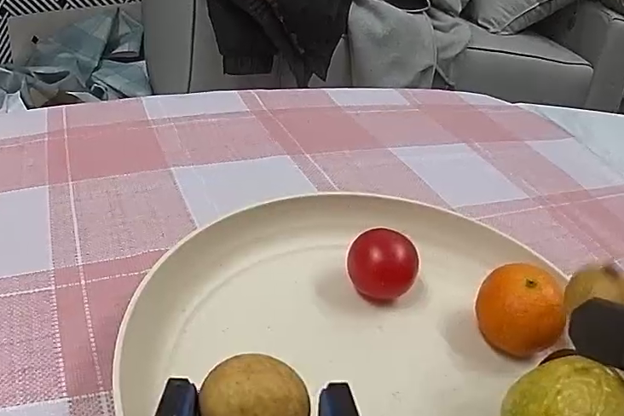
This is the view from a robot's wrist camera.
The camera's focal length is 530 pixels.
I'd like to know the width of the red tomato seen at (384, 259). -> About 3.0cm across.
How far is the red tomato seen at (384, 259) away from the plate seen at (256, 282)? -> I get 5.4cm.
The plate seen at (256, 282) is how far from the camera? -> Close to 21.9cm.
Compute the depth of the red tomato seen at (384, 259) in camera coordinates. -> Maybe 20.8cm.
